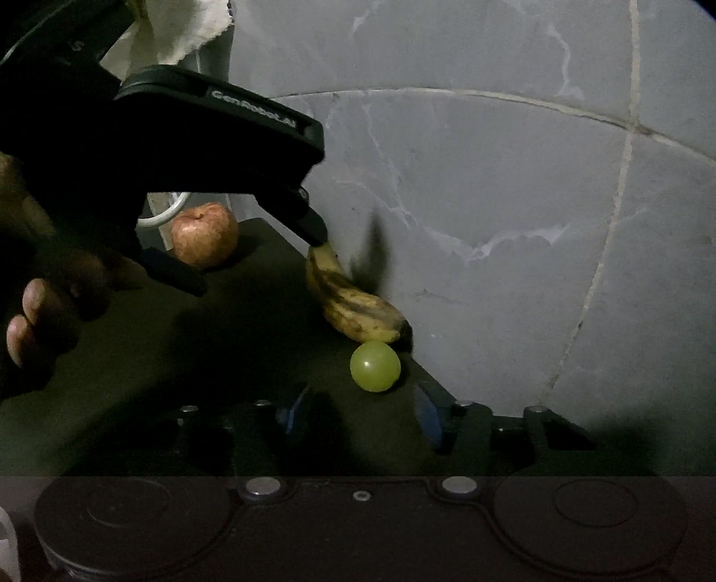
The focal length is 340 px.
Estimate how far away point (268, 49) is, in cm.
19.3
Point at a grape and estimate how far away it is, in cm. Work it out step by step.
Pixel: (374, 366)
Endpoints: (356, 348), (393, 386)
Span in pixels = sqrt((393 - 356)^2 + (386 - 348)^2) = 53 px
True span ≈ 2.8 cm
Depth = focal length * true span / span in pixels = 340 * 2.8 / 53 = 18.0 cm
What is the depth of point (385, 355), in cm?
17.1
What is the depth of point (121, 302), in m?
0.268
